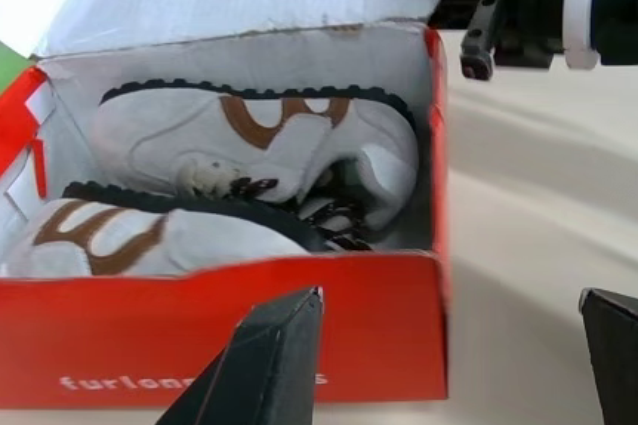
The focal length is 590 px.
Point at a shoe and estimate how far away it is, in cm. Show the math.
Position in the image: (170, 138)
Opposite edges: (97, 113), (416, 167)
Span in pixels = √((416 − 97)² + (167 − 113)²) = 324 px
Actual span ≈ 15.5 cm
Depth = focal length × actual span / span in pixels = 590 × 15.5 / 324 = 28.2 cm
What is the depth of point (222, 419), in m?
0.064
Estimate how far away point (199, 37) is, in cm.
27.0
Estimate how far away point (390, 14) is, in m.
0.263
